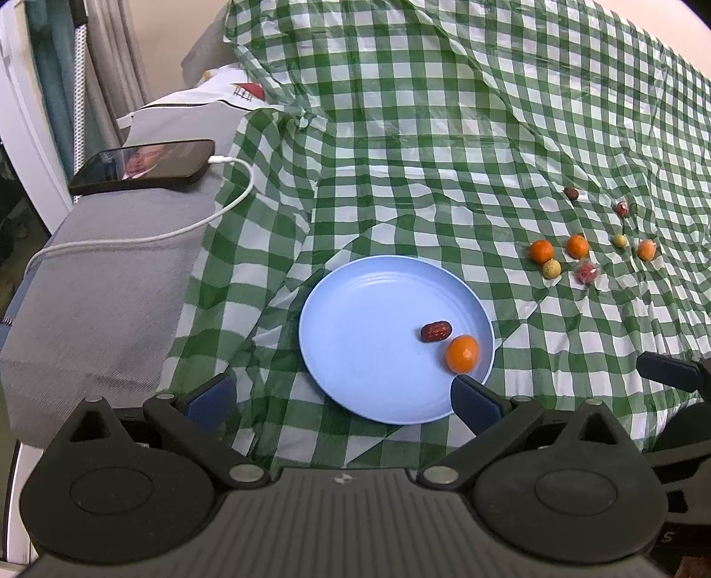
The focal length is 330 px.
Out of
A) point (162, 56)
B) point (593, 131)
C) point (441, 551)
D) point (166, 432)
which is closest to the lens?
point (441, 551)

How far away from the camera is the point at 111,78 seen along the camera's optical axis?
51.7 cm

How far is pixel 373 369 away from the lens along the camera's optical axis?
0.316 meters

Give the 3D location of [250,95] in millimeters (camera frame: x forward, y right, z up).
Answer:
(432, -149, 313)

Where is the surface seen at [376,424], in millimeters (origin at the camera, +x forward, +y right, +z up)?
(279, 27, -115)

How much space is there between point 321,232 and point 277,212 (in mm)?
102

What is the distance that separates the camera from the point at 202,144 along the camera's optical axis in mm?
289

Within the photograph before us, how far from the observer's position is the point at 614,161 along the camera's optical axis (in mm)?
514

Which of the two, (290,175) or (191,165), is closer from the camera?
(191,165)

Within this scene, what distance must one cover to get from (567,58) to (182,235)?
78.8 cm

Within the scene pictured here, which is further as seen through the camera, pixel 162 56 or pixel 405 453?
pixel 162 56

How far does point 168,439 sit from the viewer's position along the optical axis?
0.071m

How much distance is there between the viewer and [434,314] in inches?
13.93

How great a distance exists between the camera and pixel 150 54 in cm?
62.6

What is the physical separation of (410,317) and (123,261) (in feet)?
0.931

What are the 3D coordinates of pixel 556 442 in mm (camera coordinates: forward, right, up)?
(63, 52, -36)

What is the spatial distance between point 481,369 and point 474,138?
45.4 centimetres

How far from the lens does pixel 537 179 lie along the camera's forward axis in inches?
19.94

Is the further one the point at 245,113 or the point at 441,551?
the point at 245,113

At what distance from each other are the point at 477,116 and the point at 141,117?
1.880 ft

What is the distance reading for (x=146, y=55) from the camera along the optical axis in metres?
0.624

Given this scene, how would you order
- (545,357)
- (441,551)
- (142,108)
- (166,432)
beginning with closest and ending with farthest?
(441,551) → (166,432) → (545,357) → (142,108)

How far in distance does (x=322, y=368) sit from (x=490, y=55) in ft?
2.115
